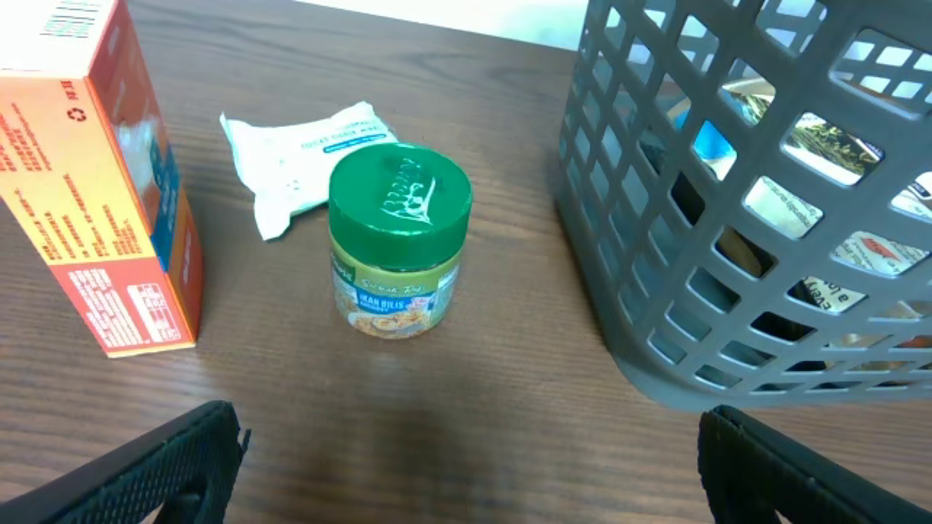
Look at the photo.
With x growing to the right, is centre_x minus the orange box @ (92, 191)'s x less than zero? no
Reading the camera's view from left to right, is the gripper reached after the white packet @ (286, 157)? yes
